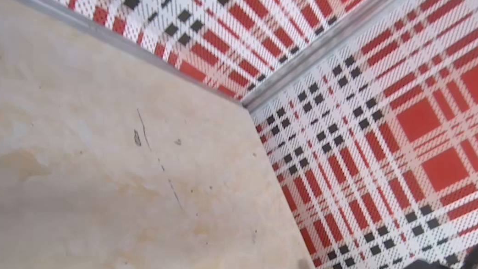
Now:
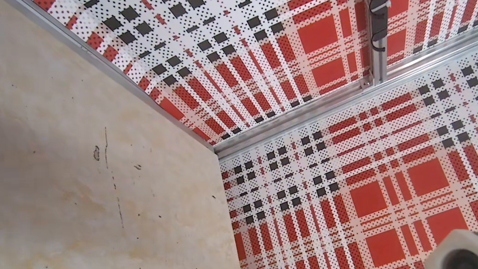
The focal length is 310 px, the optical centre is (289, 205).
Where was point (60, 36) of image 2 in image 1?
[66, 20]
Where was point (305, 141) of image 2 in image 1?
[337, 71]
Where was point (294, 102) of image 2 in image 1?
[318, 29]
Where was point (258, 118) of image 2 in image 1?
[282, 57]
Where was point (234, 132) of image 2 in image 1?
[260, 80]
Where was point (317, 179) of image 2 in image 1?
[358, 111]
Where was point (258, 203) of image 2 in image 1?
[299, 150]
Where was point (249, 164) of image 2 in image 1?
[281, 111]
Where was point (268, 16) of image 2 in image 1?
out of view
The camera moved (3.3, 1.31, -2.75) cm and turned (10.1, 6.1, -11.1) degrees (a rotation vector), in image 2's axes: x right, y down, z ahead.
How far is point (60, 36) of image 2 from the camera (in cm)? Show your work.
In image 1: (66, 20)
Lens distortion: small, but non-square pixels can throw off triangulation
Estimated depth ≈ 42.5 cm
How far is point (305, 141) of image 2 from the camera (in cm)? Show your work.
In image 1: (337, 71)
Lens distortion: small, but non-square pixels can throw off triangulation
Estimated depth ≈ 81.7 cm
